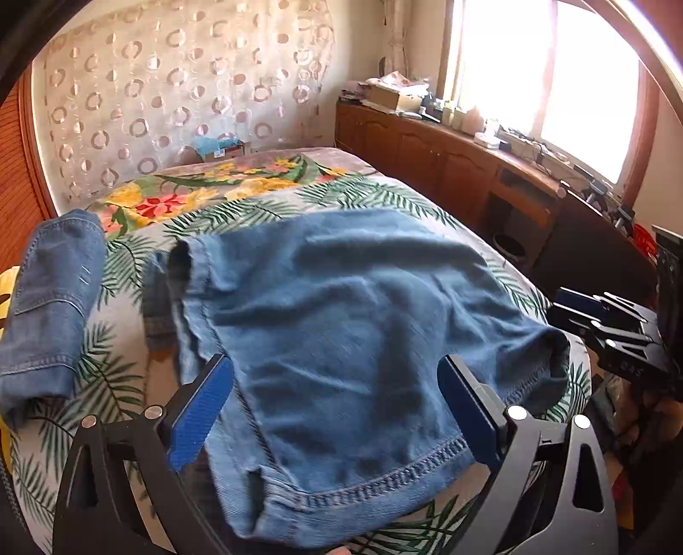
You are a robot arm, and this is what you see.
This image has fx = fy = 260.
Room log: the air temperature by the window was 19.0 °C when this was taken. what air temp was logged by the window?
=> The logged air temperature by the window was 19.0 °C.
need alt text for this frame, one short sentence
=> A gripper reaches over blue denim clothing spread on a bed with leaf-patterned bedding.
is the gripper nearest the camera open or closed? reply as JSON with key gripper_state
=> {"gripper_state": "open"}
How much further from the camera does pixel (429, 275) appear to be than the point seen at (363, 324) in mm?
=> 40 mm.
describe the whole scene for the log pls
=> This is a bedroom with denim items lying on a bed covered in leaf-print and floral fabric. A wooden cabinet and desk with clutter on top run along the right under a bright window, and a curtain with a ring pattern hangs at the back. Black gripper jaws with blue pads are in the foreground, with another gripper at the right edge.
